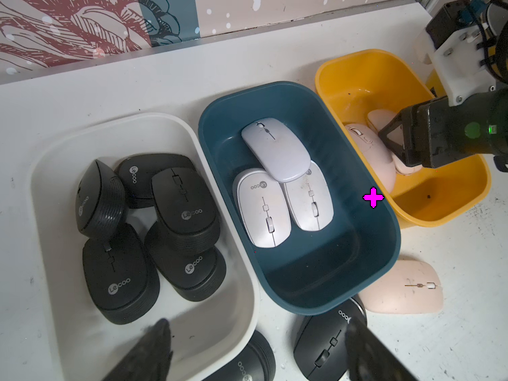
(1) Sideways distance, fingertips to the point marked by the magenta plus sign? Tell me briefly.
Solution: Probably 13.6 cm to the right.
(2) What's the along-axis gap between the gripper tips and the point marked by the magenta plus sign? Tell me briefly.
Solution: Roughly 17.5 cm.
